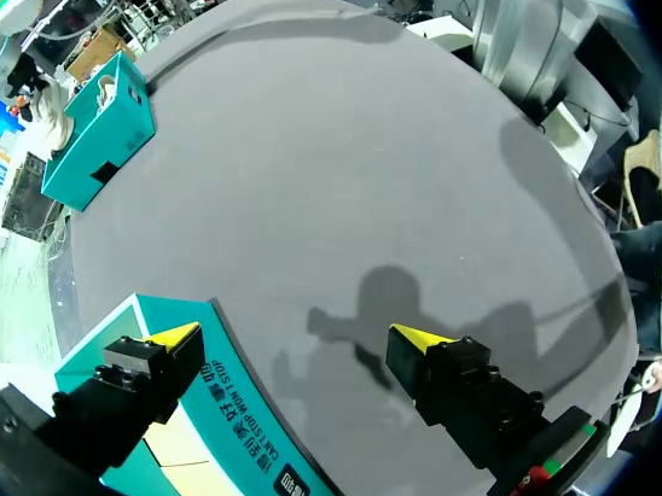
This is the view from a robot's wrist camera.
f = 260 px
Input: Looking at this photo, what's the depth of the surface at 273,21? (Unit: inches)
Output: Roughly 18.6 inches.
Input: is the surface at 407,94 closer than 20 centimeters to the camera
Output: Nope.
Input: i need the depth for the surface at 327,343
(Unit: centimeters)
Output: Roughly 29.1 centimeters.
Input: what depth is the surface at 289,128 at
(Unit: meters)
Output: Roughly 0.368 meters.
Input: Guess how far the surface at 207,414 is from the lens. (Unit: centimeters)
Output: Roughly 17.5 centimeters.
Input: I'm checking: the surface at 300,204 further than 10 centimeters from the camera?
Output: Yep.
